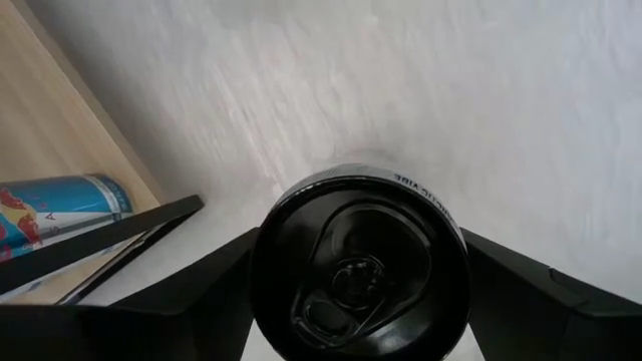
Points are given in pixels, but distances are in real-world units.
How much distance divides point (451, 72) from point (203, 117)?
0.582 feet

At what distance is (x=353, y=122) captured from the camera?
225mm

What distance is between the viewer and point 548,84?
0.670ft

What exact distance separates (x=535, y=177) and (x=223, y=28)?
0.777 feet

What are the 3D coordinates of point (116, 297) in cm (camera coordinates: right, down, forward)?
(-17.4, 9.5, 27.0)

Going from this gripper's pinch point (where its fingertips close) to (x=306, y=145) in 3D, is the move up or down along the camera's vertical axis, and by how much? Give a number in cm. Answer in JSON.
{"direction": "up", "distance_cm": 4.6}

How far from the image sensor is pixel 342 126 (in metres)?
0.226

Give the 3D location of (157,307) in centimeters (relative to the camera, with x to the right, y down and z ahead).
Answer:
(-2.9, 2.2, 5.7)

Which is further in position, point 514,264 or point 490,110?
point 490,110

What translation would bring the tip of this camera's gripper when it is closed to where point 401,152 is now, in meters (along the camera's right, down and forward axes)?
(0.043, -0.040, 0.112)

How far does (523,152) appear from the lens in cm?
21.1

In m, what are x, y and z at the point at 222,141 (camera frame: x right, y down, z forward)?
(-0.075, -0.031, 0.240)

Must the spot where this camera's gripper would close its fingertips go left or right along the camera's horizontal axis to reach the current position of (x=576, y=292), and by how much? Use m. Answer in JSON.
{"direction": "right", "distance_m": 0.039}

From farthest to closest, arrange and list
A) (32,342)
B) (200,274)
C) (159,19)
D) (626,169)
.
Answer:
1. (159,19)
2. (626,169)
3. (200,274)
4. (32,342)

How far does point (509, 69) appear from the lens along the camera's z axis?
20.7 centimetres

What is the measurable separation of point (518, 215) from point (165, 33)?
0.280 meters

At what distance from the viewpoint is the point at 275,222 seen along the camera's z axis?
85mm

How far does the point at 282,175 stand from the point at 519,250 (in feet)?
0.558

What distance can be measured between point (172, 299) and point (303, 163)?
17.7 cm

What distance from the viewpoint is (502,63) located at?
207 mm

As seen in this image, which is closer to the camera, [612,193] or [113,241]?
[113,241]

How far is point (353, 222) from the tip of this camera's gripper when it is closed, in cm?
2.9

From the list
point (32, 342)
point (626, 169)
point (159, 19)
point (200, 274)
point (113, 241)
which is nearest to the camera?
point (32, 342)

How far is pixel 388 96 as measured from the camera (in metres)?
0.219

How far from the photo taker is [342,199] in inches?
3.27

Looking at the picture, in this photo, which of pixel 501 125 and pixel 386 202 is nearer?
pixel 386 202

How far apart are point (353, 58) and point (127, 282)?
251mm
